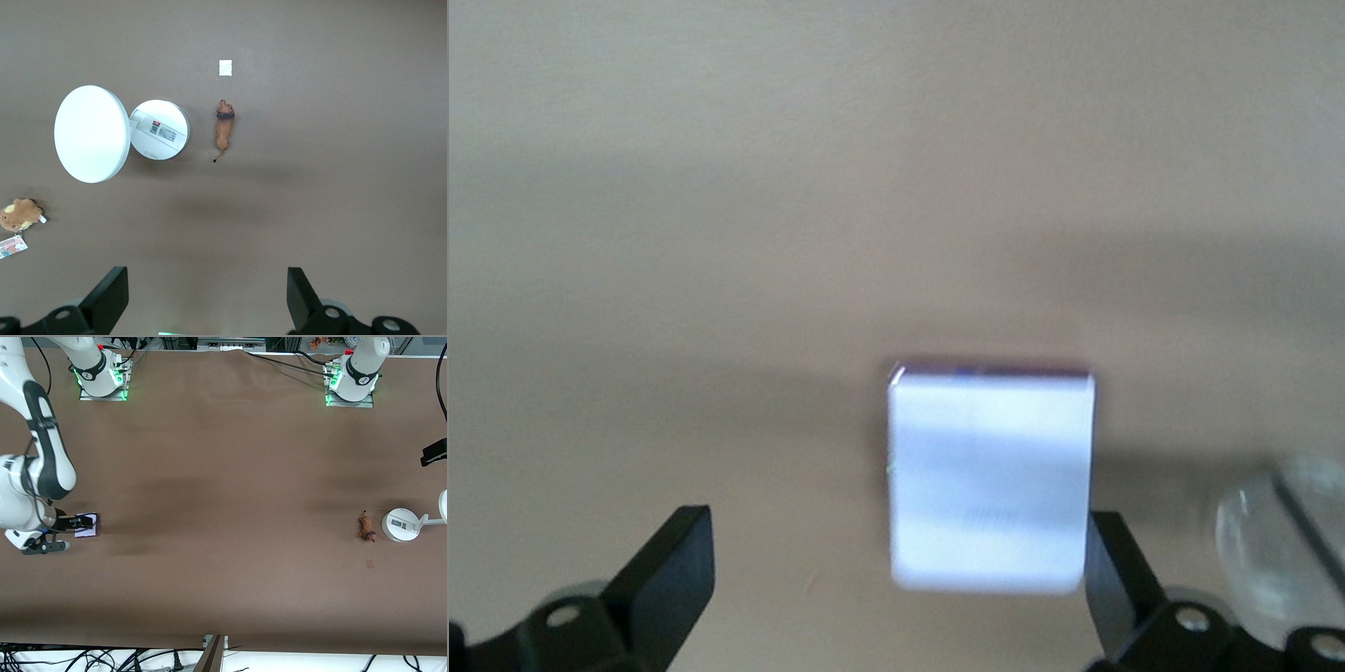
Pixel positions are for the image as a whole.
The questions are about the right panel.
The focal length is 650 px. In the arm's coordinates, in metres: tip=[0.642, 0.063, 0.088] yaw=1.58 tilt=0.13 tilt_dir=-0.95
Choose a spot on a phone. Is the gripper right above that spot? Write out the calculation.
Phone: pixel (992, 475)
Going straight down, the gripper lands at: (938, 415)
Offset right in the picture ≈ 0.020 m
Offset up in the picture ≈ -0.025 m
Picture right, in the arm's axes = (cos(yaw), sin(yaw)) = (cos(1.58), sin(1.58)) = (-0.009, 1.000)
Picture up, in the arm's axes = (-sin(yaw), cos(yaw)) = (-1.000, -0.009)
Move = offset right × picture right + offset up × picture up = 0.020 × (-0.009, 1.000) + (-0.025) × (-1.000, -0.009) = (0.025, 0.020) m
Target = tip + move = (0.642, 0.063) + (0.025, 0.020) = (0.667, 0.083) m
Length of the move = √(0.025² + 0.020²) = 0.032 m
Lined up (within 0.02 m)? 0.032 ≥ 0.02, so no
